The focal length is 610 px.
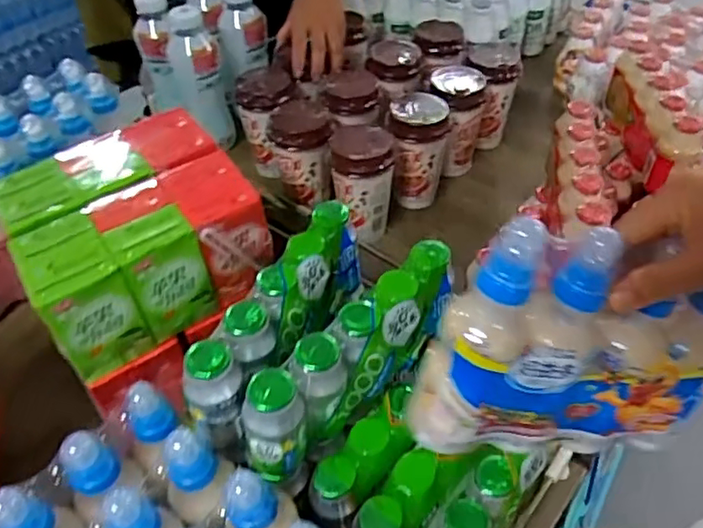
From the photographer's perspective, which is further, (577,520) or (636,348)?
(577,520)

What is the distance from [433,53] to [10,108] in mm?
560

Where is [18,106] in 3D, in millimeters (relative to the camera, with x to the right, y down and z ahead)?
(-393, -186, 741)

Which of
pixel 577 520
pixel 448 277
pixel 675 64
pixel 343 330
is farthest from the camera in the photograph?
pixel 675 64

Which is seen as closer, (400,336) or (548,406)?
(548,406)

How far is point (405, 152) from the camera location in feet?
2.482

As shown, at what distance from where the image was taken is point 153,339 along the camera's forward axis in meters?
0.544

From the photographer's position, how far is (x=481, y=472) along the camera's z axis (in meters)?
0.470

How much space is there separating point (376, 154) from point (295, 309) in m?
0.261

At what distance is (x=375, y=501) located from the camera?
455 mm

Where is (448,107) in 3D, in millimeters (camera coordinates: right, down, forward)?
(121, -196, 754)

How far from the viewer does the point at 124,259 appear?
0.479 metres

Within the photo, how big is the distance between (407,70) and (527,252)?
0.582 metres

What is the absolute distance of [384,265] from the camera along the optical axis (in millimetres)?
717

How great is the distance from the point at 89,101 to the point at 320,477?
1.878ft

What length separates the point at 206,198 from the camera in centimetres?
53.0

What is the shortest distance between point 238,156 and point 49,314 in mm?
528

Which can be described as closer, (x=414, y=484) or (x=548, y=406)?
(x=548, y=406)

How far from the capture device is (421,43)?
88.1cm

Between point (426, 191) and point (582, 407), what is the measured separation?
45.8cm

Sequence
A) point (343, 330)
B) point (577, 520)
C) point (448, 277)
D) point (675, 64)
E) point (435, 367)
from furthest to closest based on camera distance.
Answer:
point (675, 64), point (577, 520), point (448, 277), point (343, 330), point (435, 367)

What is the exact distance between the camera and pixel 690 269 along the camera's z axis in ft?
1.085

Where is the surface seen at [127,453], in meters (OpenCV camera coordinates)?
(-0.175, 0.149, 0.487)
